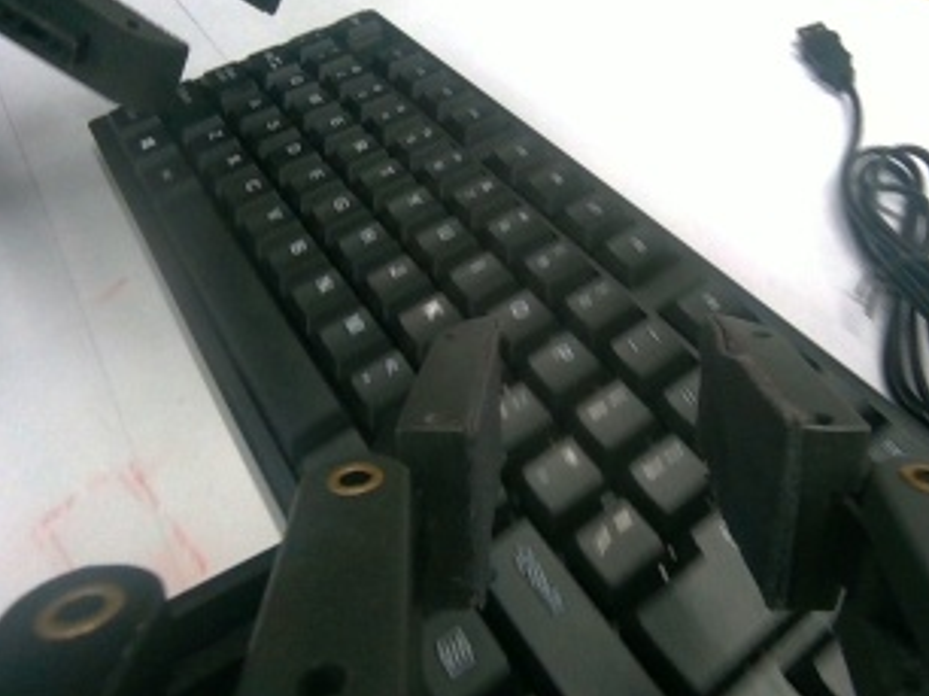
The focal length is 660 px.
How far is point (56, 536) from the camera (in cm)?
16.3
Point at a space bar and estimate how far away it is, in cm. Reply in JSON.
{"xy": [305, 414], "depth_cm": 16.0}
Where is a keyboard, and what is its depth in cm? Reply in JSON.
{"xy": [362, 214], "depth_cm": 20.5}
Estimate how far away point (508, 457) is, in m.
0.149
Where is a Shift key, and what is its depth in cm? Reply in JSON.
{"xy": [584, 664], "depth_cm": 12.2}
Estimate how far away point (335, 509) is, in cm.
6.4
